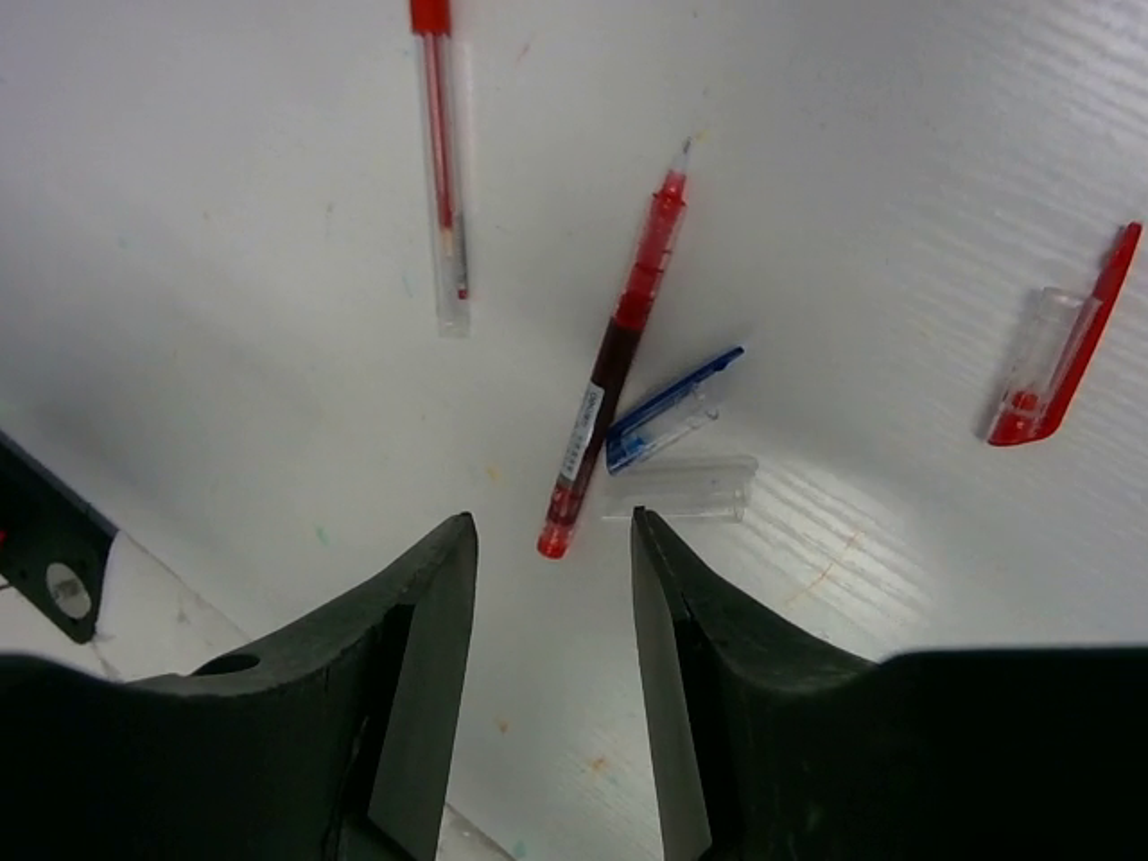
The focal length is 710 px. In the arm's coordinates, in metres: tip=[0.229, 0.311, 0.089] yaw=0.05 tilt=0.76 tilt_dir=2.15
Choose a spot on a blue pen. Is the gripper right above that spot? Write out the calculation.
Blue pen: pixel (684, 404)
Going straight down, the gripper lands at: (649, 459)
Error right in the picture: about 0.010 m
Error up in the picture: about 0.017 m
Picture right, in the arm's axes = (cos(yaw), sin(yaw)) = (cos(0.05), sin(0.05)) = (0.999, 0.050)
Picture up, in the arm's axes = (-sin(yaw), cos(yaw)) = (-0.050, 0.999)
Move = error right * picture right + error up * picture up = 0.010 * (0.999, 0.050) + 0.017 * (-0.050, 0.999) = (0.009, 0.017) m
Goal = tip + move = (0.229, 0.311) + (0.009, 0.017) = (0.238, 0.328) m
Length of the move = sqrt(0.009^2 + 0.017^2) = 0.019 m
Lined up (within 0.02 m)? 0.019 < 0.02, so yes
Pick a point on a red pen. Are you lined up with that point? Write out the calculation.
Red pen: pixel (623, 332)
Going straight down, the gripper lands at: (649, 459)
Error right in the picture: about -0.005 m
Error up in the picture: about 0.035 m
Picture right, in the arm's axes = (cos(yaw), sin(yaw)) = (cos(0.05), sin(0.05)) = (0.999, 0.050)
Picture up, in the arm's axes = (-sin(yaw), cos(yaw)) = (-0.050, 0.999)
Move = error right * picture right + error up * picture up = -0.005 * (0.999, 0.050) + 0.035 * (-0.050, 0.999) = (-0.007, 0.035) m
Goal = tip + move = (0.229, 0.311) + (-0.007, 0.035) = (0.222, 0.346) m
Length of the move = sqrt((-0.007)^2 + 0.035^2) = 0.036 m
Lined up (within 0.02 m)? 0.036 >= 0.02, so no
